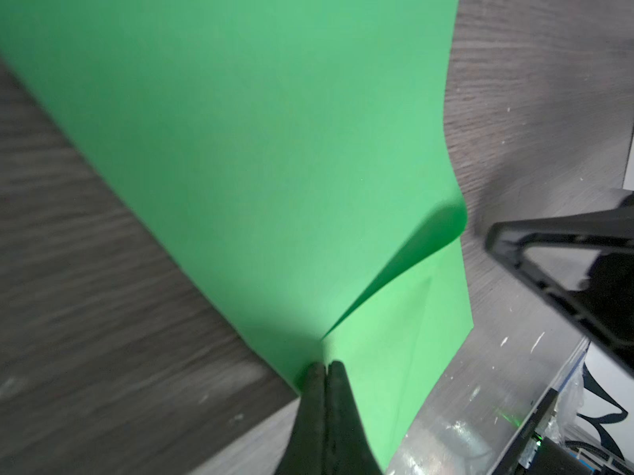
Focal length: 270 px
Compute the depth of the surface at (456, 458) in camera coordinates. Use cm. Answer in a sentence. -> In this image, the depth of the surface at (456, 458) is roughly 23.1 centimeters.
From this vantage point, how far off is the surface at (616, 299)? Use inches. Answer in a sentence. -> The z-distance from the camera to the surface at (616, 299) is 4.4 inches.
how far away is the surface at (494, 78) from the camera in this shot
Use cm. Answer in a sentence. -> The surface at (494, 78) appears at a camera distance of 10.6 centimeters.
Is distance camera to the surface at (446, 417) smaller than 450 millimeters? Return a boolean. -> true
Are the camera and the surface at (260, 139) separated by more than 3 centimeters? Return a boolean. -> true
